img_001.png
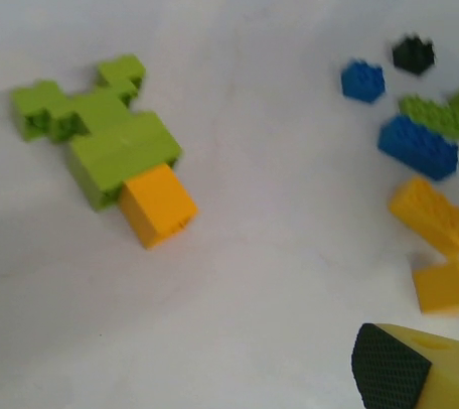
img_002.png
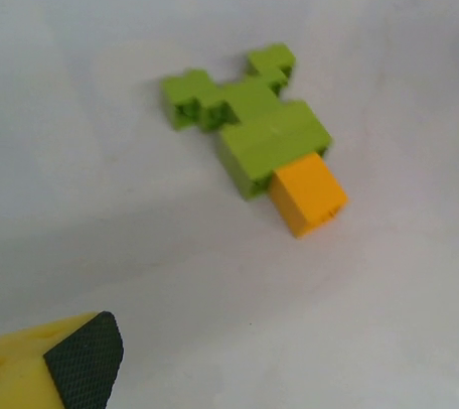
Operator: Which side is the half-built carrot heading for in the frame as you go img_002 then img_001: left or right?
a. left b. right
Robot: a. left
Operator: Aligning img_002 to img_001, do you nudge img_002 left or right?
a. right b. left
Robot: b. left
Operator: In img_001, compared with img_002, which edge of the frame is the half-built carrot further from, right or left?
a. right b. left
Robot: a. right
